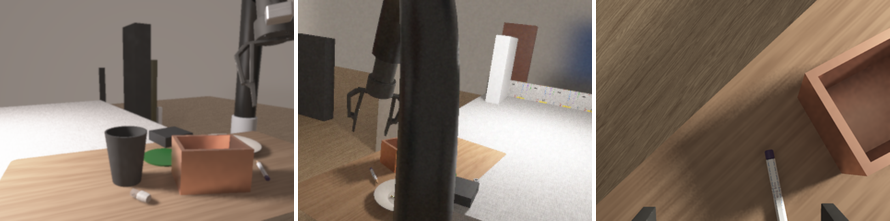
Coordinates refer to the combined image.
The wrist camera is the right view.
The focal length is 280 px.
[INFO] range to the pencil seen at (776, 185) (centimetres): 25.5
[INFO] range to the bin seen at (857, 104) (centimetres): 26.6
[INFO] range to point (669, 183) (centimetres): 27.5
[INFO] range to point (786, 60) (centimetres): 28.6
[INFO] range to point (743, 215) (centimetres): 26.1
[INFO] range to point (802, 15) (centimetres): 29.3
